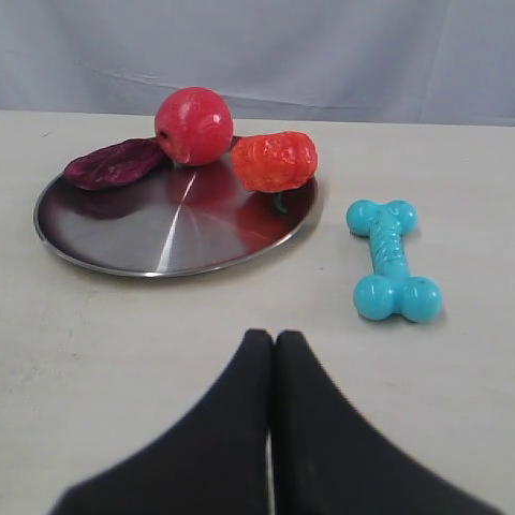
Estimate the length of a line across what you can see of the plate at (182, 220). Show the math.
Physical span ~ 24.4 cm
Edges: (39, 235), (316, 202)
Span in pixels = sqrt((316 - 39)**2 + (235 - 202)**2) = 279 px
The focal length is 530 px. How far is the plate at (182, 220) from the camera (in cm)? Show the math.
Distance from the camera = focal length * physical span / span in pixels = 530 * 24.4 / 279 = 46.4 cm
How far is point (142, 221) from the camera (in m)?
0.490
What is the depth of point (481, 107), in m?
1.004
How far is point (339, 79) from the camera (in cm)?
101.9
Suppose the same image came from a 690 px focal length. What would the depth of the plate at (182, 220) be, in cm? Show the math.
Distance from the camera = focal length * physical span / span in pixels = 690 * 24.4 / 279 = 60.3 cm
